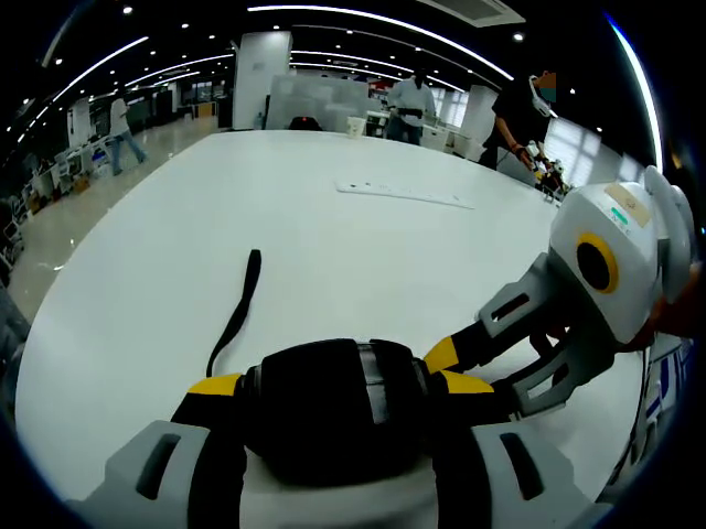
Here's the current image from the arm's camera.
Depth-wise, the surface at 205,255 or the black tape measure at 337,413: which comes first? the black tape measure at 337,413
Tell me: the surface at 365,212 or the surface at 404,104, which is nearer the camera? the surface at 365,212
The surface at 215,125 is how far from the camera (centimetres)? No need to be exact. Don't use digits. three hundred sixty-four centimetres
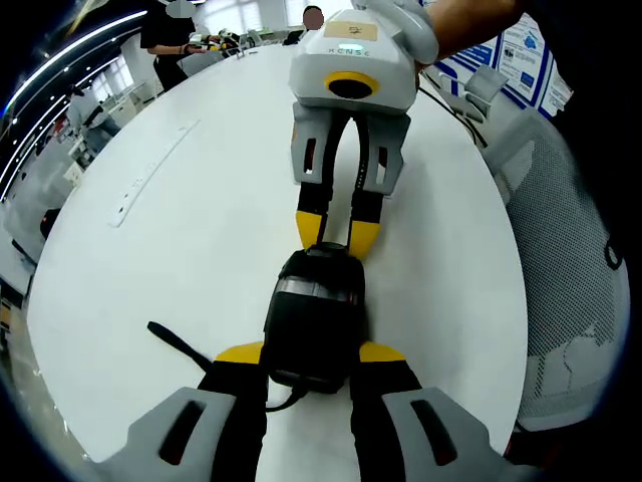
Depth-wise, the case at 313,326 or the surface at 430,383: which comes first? the case at 313,326
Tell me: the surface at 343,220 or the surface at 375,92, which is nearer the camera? the surface at 375,92
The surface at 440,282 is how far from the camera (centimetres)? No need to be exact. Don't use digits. eighteen centimetres
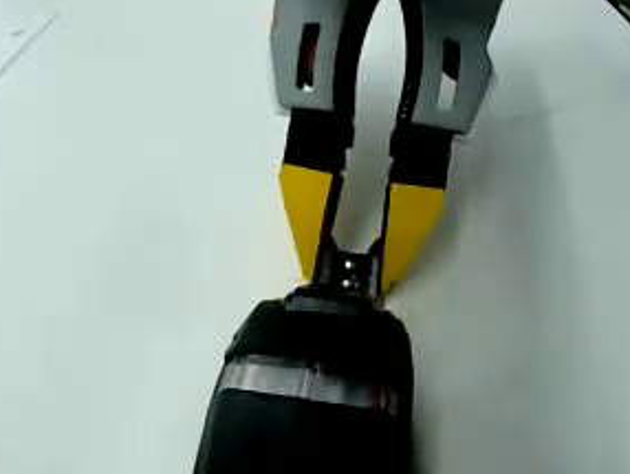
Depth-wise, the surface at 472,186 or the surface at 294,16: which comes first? the surface at 294,16
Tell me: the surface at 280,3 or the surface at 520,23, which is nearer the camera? the surface at 280,3
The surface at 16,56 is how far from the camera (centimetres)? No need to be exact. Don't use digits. thirty-seven centimetres
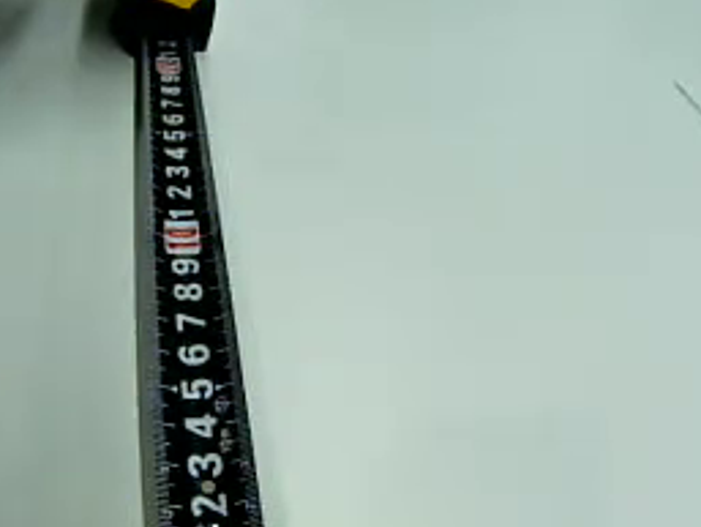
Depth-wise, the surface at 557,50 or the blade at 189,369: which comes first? the blade at 189,369
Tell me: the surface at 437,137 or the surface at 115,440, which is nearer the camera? the surface at 115,440
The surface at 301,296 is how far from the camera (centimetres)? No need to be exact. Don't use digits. eighteen centimetres
